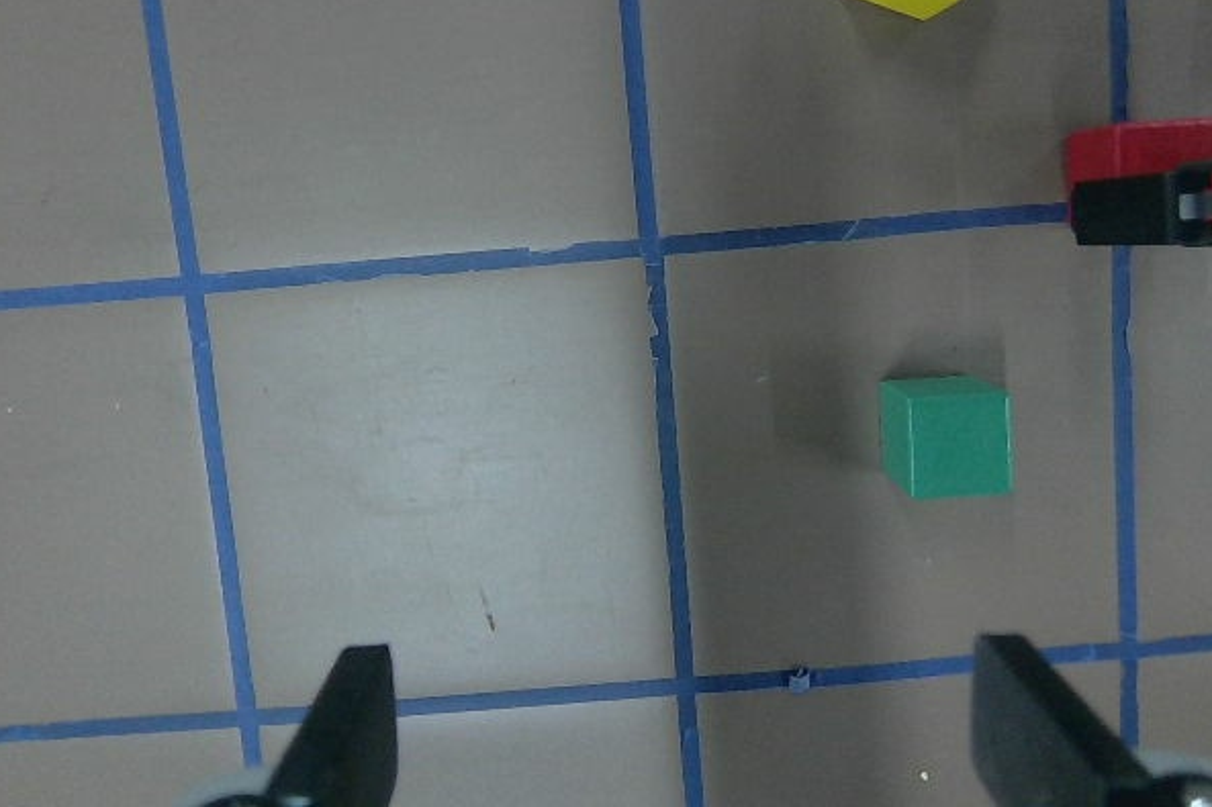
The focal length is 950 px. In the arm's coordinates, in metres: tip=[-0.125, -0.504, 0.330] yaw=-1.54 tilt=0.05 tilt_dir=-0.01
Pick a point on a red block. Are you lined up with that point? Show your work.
Red block: at (1125, 148)
Going straight down, the gripper lands at: (630, 386)
Gap right in the picture ≈ 0.228 m
Gap up in the picture ≈ 0.113 m
Picture right, in the arm's axes = (cos(yaw), sin(yaw)) = (cos(-1.54), sin(-1.54)) = (0.031, -1.000)
Picture up, in the arm's axes = (-sin(yaw), cos(yaw)) = (1.000, 0.031)
Move = gap right × picture right + gap up × picture up = 0.228 × (0.031, -1.000) + 0.113 × (1.000, 0.031) = (0.120, -0.224) m
Target = tip + move = (-0.125, -0.504) + (0.120, -0.224) = (-0.005, -0.728) m
Distance to move = √(0.120² + (-0.224)²) = 0.254 m
Lined up (within 0.02 m)? 0.254 ≥ 0.02, so no
